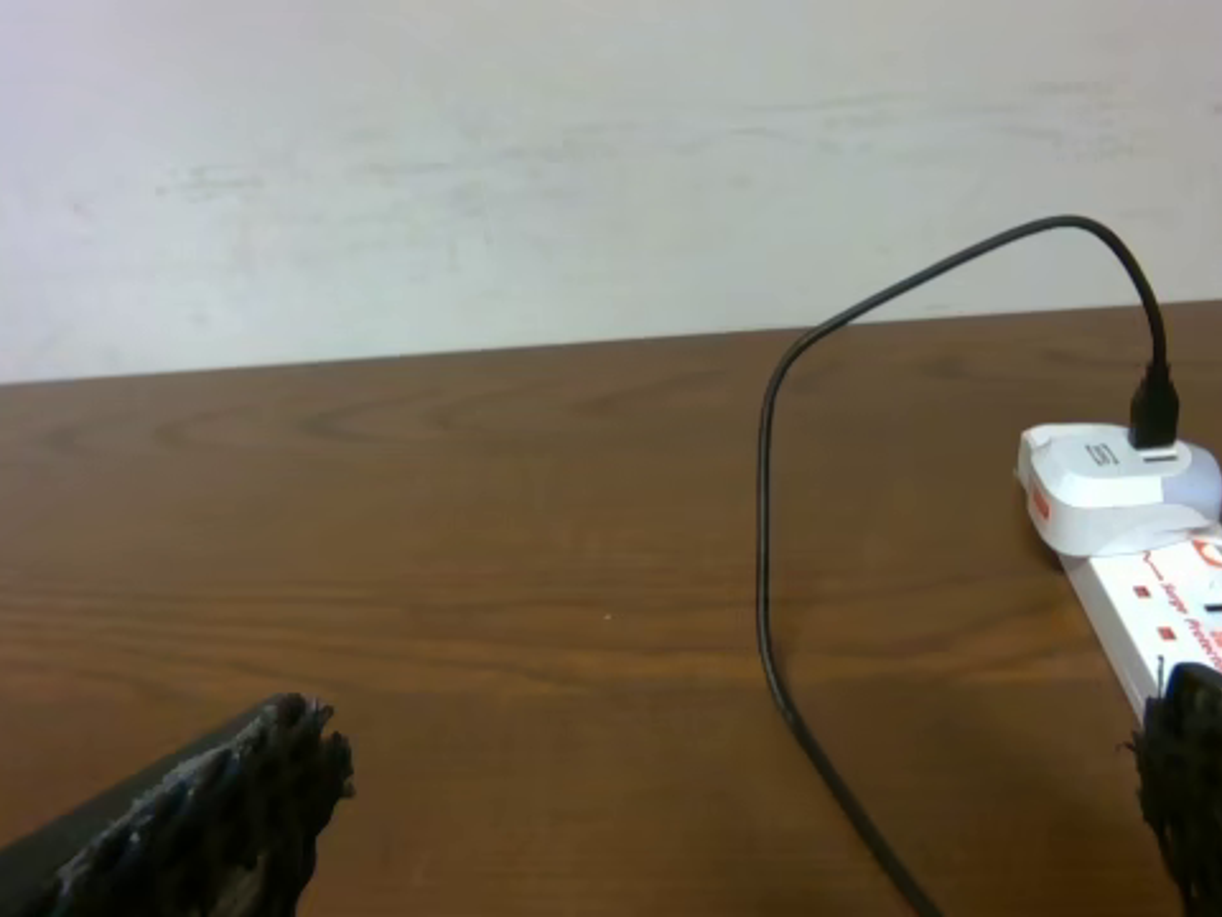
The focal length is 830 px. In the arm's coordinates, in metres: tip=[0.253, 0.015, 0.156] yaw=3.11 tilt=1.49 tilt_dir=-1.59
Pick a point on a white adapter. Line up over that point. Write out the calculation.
White adapter: at (1179, 602)
Where the gripper would land: below the image
Offset right in the image: about 0.156 m
Offset up in the image: about 0.174 m
Image right, in the arm's axes = (cos(yaw), sin(yaw)) = (cos(3.11), sin(3.11)) = (-1.000, 0.032)
Image up, in the arm's axes = (-sin(yaw), cos(yaw)) = (-0.032, -1.000)
Move = offset right * image right + offset up * image up = 0.156 * (-1.000, 0.032) + 0.174 * (-0.032, -1.000) = (-0.162, -0.169) m
Goal = tip + move = (0.253, 0.015) + (-0.162, -0.169) = (0.091, -0.154) m
Length of the move = sqrt((-0.162)^2 + (-0.169)^2) = 0.234 m
Lined up before moving (within 0.02 m)? 0.234 >= 0.02, so no
